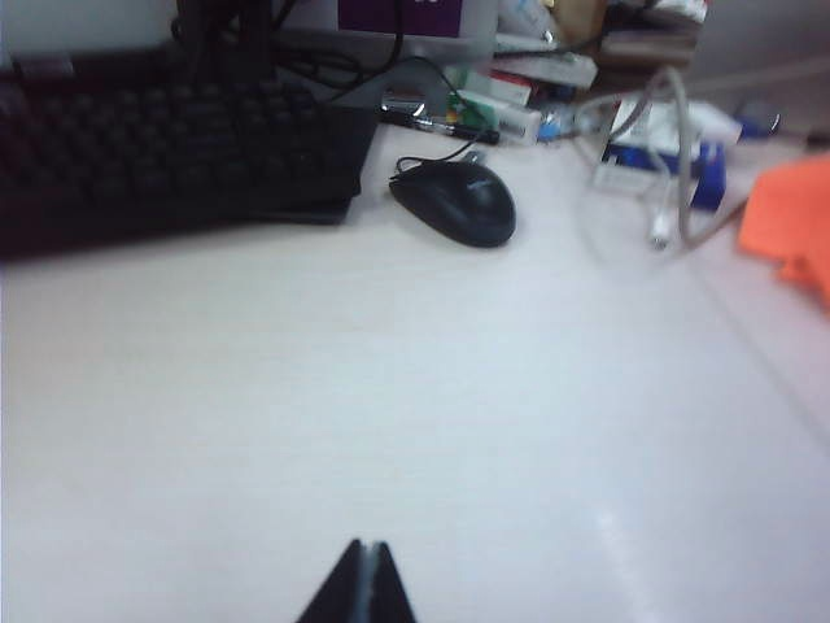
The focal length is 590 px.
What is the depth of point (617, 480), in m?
0.253
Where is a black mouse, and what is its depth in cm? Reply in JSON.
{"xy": [462, 200], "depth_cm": 39.1}
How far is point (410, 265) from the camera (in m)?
0.379
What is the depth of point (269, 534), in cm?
22.6
